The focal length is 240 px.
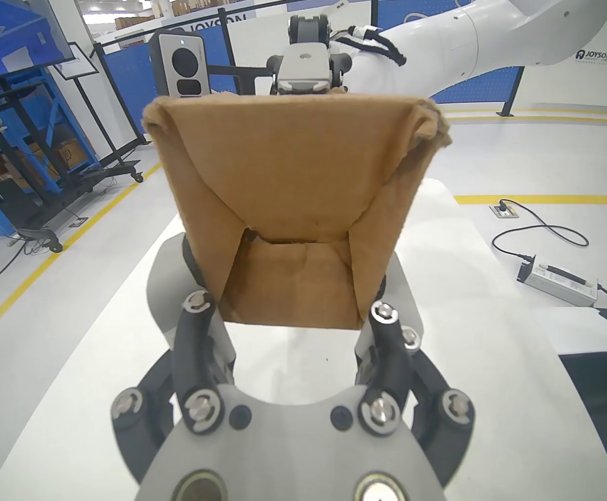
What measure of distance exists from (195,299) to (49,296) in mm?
1767

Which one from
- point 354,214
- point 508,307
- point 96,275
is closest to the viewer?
point 354,214

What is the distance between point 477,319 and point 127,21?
491.4 cm

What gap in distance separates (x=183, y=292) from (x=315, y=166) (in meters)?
0.07

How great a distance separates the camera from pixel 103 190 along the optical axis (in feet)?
6.88

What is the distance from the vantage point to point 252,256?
0.333 ft

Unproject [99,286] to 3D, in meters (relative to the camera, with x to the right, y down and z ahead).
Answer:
(-1.102, 0.196, 1.198)

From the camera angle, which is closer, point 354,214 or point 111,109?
point 354,214

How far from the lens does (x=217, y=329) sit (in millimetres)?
81

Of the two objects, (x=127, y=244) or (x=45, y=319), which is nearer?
(x=45, y=319)

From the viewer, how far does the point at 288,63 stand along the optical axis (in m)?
0.10

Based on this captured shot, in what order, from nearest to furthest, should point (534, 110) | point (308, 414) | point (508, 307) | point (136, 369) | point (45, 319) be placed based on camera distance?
point (308, 414)
point (136, 369)
point (508, 307)
point (45, 319)
point (534, 110)

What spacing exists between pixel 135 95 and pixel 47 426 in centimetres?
358.2

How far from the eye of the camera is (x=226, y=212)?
0.09m

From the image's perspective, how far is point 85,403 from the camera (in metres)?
0.24

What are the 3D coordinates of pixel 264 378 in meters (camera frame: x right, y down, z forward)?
(-0.043, 0.140, 0.256)

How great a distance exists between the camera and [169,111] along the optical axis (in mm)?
60

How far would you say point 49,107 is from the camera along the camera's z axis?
1852mm

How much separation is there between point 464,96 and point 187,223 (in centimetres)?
334.5

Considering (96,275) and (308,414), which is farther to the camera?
(96,275)

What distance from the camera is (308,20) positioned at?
122 millimetres

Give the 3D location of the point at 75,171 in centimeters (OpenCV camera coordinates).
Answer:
(-225.2, -78.3, 213.9)

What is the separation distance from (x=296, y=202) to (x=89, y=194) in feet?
9.51
